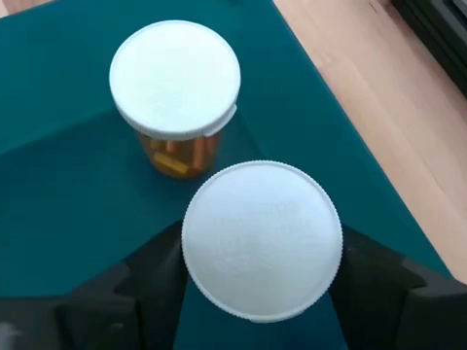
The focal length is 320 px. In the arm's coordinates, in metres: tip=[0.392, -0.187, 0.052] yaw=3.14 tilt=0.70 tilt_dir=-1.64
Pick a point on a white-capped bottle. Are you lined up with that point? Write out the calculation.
White-capped bottle: at (262, 241)
Where the gripper would land if lowered straight down: (246, 229)
Error right in the picture ~ 0.000 m
Error up in the picture ~ -0.007 m
Picture right, in the arm's axes = (cos(yaw), sin(yaw)) = (cos(3.14), sin(3.14)) = (-1.000, 0.002)
Picture up, in the arm's axes = (-sin(yaw), cos(yaw)) = (-0.002, -1.000)
Move = error right * picture right + error up * picture up = 0.000 * (-1.000, 0.002) + (-0.007) * (-0.002, -1.000) = (0.000, 0.007) m
Target = tip + move = (0.392, -0.187) + (0.000, 0.007) = (0.392, -0.180) m
Length of the move = sqrt(0.000**2 + 0.007**2) = 0.007 m
Lined up (within 0.02 m)? 0.007 < 0.02, so yes
